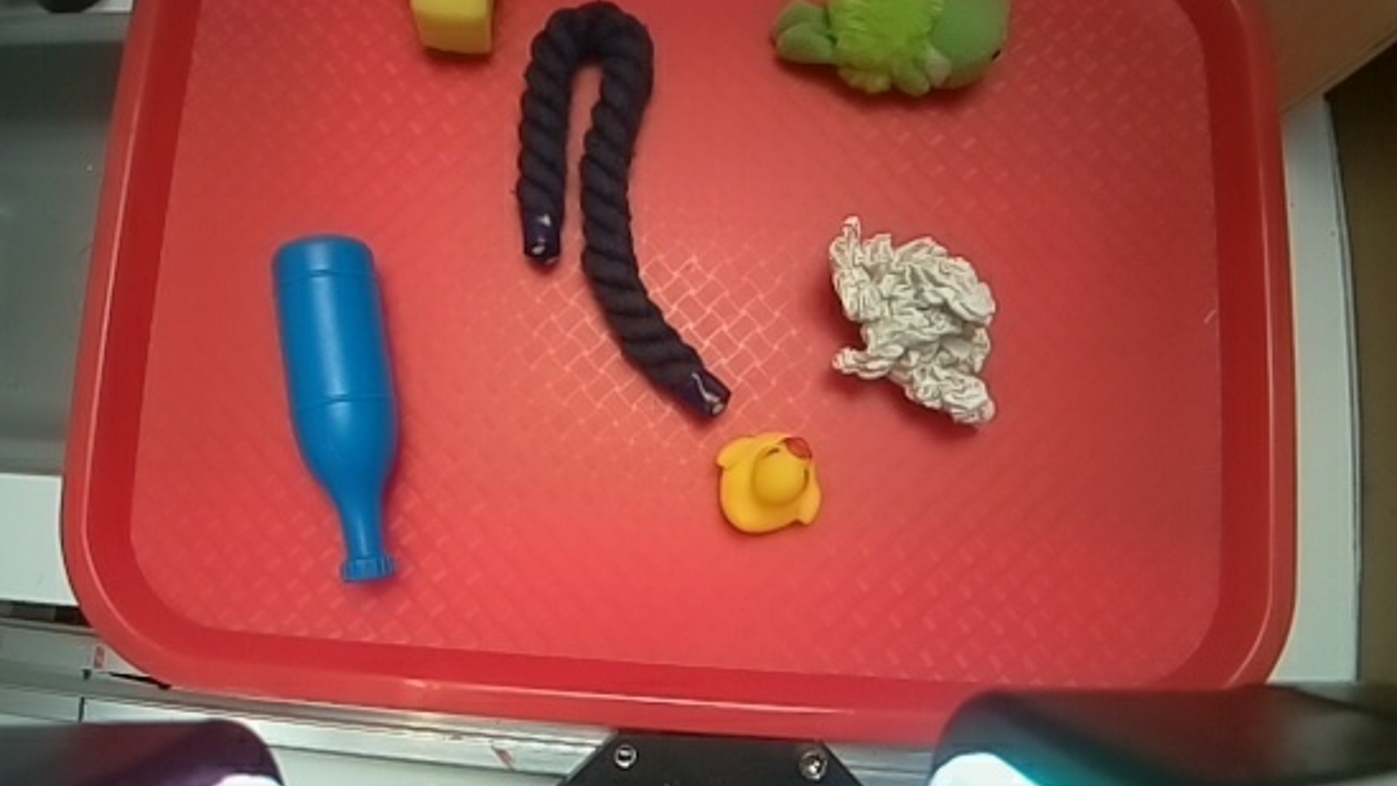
Plotting raw top-origin pixel (x, y) centers on a standard y-up chart, which point sits nearer the chart's top, the green plush or the yellow duck?
Options: the green plush | the yellow duck
the yellow duck
In a swap of the blue bottle located at (339, 398) and the green plush, is the green plush's trip across the image toward the left or right?
Options: right | left
left
From the camera's view, is the claim 'the green plush is not left of the blue bottle located at (339, 398)' mistaken?
Options: no | yes
no
